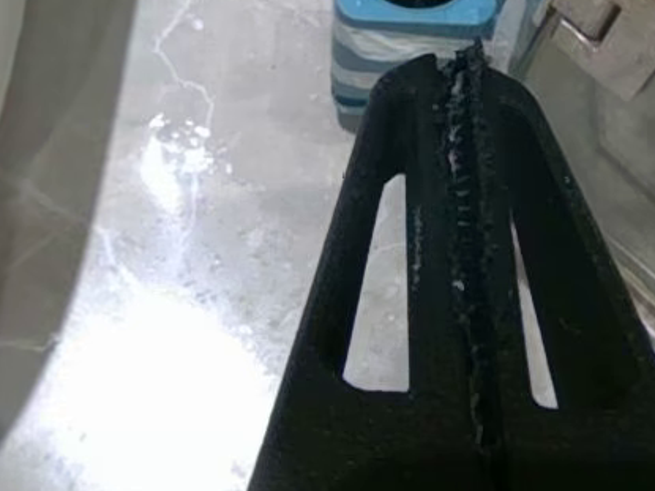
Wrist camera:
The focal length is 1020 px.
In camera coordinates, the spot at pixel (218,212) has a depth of 750 millimeters.
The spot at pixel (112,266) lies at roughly 734 millimeters from the camera.
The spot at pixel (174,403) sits 710 millimeters from the camera.
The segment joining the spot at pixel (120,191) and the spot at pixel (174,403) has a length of 159 millimeters.
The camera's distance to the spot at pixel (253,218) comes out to 751 millimeters.
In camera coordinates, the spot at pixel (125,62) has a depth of 777 millimeters.
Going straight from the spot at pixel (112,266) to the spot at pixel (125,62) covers 161 millimeters.
